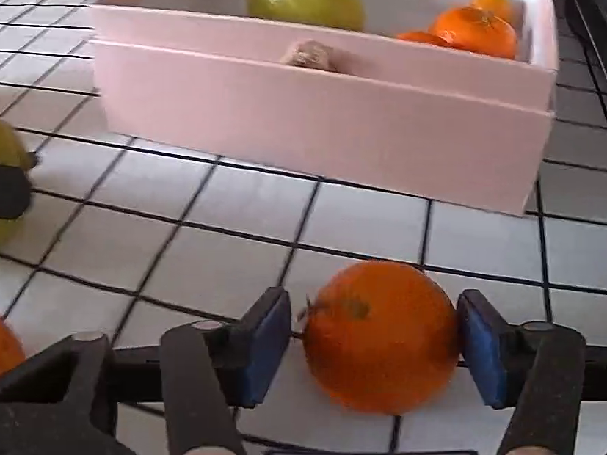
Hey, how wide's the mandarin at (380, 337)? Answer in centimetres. 3.8 cm
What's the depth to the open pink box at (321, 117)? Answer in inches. 8.4 in
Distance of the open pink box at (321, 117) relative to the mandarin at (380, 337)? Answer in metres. 0.113 m
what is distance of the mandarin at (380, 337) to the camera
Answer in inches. 4.6 in
